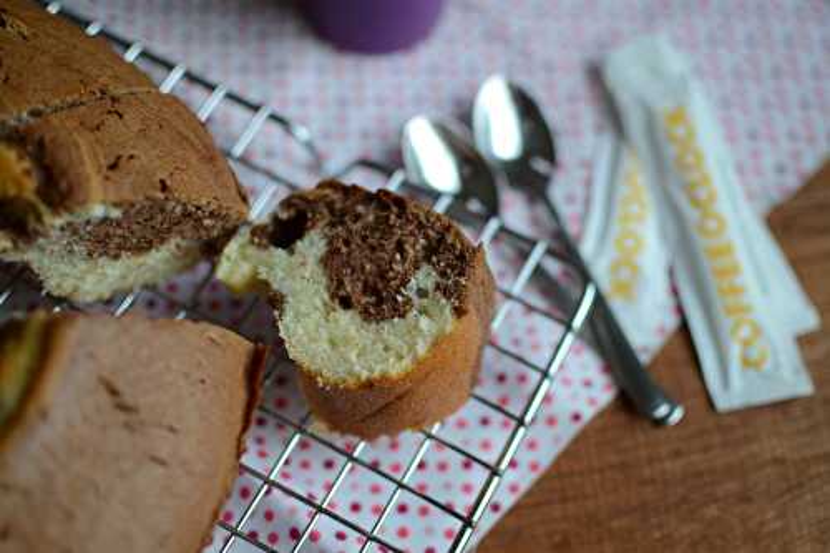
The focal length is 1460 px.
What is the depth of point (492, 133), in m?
0.454
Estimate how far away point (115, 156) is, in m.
0.359
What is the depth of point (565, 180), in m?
0.458
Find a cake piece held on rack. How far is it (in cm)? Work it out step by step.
Location: (371, 304)
Opposite edges: (278, 211), (463, 401)
Size in the image = sqrt((463 - 278)**2 + (401 - 211)**2) = 265 px
True size ~ 6.9 cm
Distance = focal length * true size / size in the image = 1460 * 6.9 / 265 = 38.0 cm
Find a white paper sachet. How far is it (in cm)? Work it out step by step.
Location: (709, 233)
Opposite edges: (639, 40), (776, 399)
Size in the image = sqrt((776 - 639)**2 + (399 - 40)**2) = 384 px
True size ~ 11.6 cm
Distance = focal length * true size / size in the image = 1460 * 11.6 / 384 = 44.1 cm
